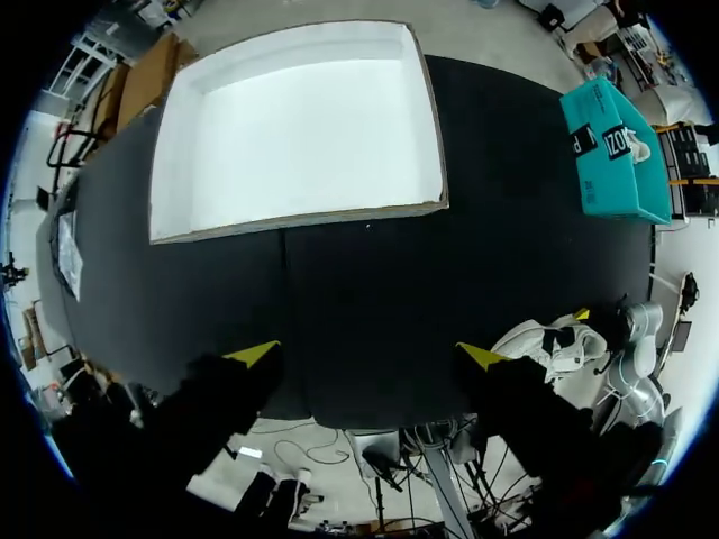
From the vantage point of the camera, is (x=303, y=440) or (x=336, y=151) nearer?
(x=336, y=151)

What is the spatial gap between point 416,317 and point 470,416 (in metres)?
0.277

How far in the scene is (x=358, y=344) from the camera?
34.9cm

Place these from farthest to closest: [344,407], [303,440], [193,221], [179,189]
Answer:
[303,440], [344,407], [193,221], [179,189]

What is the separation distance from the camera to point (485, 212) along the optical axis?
33.2 centimetres

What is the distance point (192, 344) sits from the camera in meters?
0.342

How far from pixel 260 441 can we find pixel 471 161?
1.953 metres

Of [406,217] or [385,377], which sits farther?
[385,377]

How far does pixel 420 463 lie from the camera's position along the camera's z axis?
86.0 centimetres

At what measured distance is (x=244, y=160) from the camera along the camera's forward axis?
309 mm

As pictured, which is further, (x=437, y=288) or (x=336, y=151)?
(x=437, y=288)

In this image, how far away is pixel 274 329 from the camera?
0.342m

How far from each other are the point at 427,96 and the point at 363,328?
1.073 feet

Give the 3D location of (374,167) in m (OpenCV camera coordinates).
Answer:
(0.015, -0.138, 0.318)

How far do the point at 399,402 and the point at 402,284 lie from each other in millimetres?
217

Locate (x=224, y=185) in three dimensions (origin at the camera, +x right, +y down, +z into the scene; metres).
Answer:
(-0.221, -0.124, 0.312)

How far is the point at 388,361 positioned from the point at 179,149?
488mm

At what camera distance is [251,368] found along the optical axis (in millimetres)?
74

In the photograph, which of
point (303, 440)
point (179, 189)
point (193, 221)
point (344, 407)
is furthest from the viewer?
point (303, 440)

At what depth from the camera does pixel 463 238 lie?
335mm

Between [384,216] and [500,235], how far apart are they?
0.199 metres

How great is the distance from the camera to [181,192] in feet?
0.933

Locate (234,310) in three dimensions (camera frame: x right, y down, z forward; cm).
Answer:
(-21.0, 7.4, 33.6)
